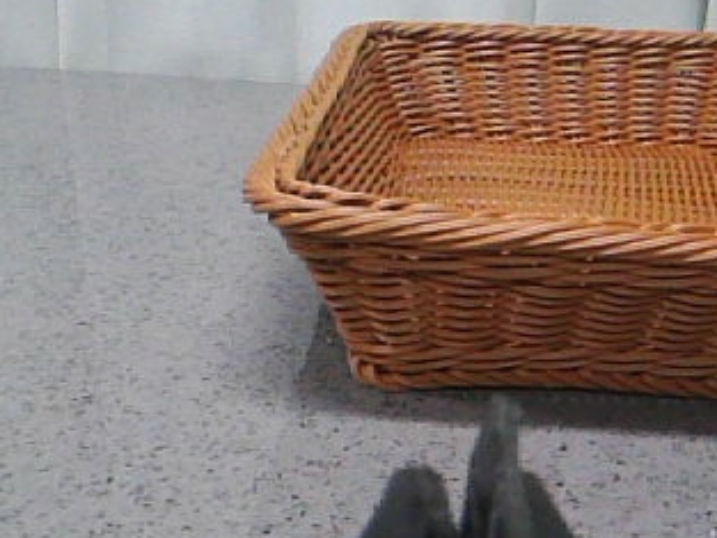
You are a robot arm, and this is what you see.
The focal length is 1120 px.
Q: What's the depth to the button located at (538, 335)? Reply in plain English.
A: The camera can't see the button from here.
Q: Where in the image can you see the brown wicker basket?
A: (658, 301)
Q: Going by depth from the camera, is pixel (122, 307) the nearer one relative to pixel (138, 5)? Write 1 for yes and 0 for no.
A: 1
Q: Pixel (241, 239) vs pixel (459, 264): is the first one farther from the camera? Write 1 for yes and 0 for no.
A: 1
